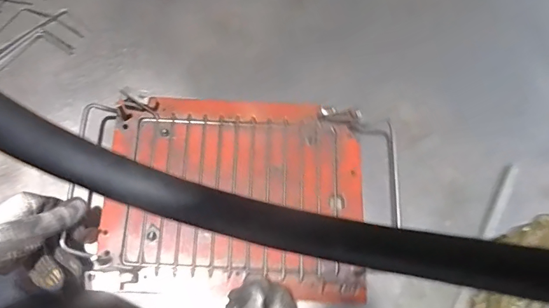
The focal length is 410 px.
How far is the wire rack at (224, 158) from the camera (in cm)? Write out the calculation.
Edge pixels: (68, 188), (399, 206)
Actual size ≈ 38.9 cm
Size in the image = sqrt((399 - 68)^2 + (206 - 188)^2) = 331 px
Distance = focal length * actual size / size in the image = 410 * 38.9 / 331 = 48.2 cm
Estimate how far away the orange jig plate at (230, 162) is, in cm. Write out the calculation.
Edge pixels: (104, 200), (363, 200)
Actual size ≈ 30.6 cm
Size in the image = 363 - 104 = 259 px
Distance = focal length * actual size / size in the image = 410 * 30.6 / 259 = 48.4 cm
